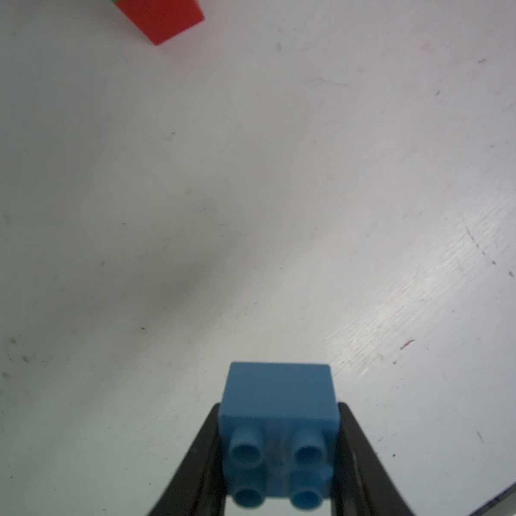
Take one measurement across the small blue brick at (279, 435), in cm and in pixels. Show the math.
True size: about 3.1 cm
Edge pixels: (219, 434), (337, 437)
Apparent size = sqrt((337 - 219)^2 + (437 - 434)^2) = 118 px
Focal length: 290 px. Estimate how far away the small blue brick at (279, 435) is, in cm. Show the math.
Distance = focal length * true size / apparent size = 290 * 3.1 / 118 = 7.6 cm
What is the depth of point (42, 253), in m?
0.190
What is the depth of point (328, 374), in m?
0.088
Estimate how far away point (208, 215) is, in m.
0.177
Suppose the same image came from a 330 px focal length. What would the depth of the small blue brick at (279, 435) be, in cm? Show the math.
Distance = focal length * true size / apparent size = 330 * 3.1 / 118 = 8.7 cm
